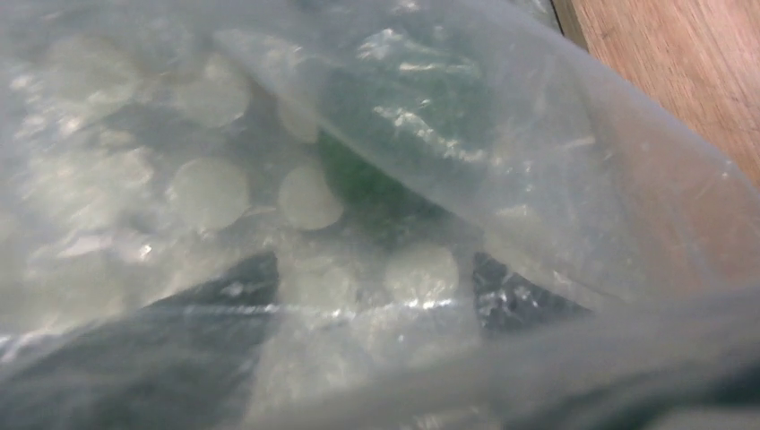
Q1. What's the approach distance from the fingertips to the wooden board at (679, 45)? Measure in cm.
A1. Estimated 14.3 cm.

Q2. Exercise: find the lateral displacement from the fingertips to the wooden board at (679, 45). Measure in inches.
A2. Probably 7.1 in right.

